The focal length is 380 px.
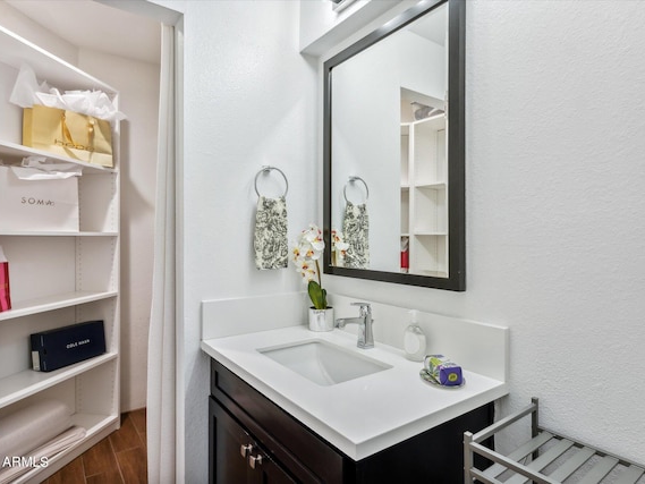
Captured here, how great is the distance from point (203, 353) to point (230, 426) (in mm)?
317

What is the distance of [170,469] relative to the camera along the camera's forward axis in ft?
5.08

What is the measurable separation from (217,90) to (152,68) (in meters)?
1.49

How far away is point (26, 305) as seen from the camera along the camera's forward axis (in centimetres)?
191

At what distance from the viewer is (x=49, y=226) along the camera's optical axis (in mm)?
1988

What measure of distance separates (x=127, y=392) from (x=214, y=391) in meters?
1.50

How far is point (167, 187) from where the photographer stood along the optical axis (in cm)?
156

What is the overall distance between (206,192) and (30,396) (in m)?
1.47

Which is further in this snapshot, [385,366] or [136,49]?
[136,49]

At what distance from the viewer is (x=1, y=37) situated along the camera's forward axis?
1661mm

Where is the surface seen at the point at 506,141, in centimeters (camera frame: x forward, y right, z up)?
(107, 52, 28)

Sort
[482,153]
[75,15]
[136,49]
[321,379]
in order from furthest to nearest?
[136,49]
[75,15]
[321,379]
[482,153]

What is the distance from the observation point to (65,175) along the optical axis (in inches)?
79.2

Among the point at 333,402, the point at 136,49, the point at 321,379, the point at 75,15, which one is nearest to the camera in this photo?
the point at 333,402

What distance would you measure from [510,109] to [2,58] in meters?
2.25

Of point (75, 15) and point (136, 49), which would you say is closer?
point (75, 15)

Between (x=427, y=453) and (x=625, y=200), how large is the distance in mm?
728

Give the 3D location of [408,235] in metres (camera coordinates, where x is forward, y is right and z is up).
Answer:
(1.36, 0.31, 0.02)

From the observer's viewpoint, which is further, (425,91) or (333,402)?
(425,91)

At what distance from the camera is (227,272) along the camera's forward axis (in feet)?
5.12

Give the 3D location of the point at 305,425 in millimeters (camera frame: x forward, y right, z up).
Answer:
(925, -41, -442)

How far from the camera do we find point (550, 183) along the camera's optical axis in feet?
3.18

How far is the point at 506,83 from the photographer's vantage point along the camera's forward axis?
3.51ft
